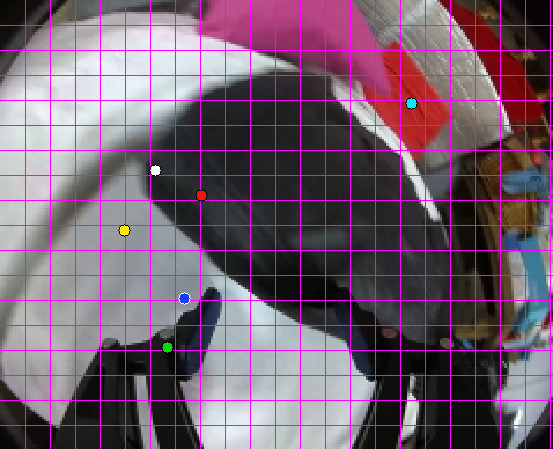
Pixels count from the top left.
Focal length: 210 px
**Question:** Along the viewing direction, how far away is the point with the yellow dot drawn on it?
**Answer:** 0.100 m

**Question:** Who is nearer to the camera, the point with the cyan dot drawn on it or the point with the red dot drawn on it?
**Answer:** The point with the red dot drawn on it

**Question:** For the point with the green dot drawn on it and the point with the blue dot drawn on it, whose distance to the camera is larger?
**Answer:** The point with the blue dot drawn on it

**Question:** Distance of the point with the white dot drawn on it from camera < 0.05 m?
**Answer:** No

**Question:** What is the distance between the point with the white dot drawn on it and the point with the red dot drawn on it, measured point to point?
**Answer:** 0.035 m

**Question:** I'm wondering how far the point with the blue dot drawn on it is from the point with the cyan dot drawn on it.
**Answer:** 0.887 m

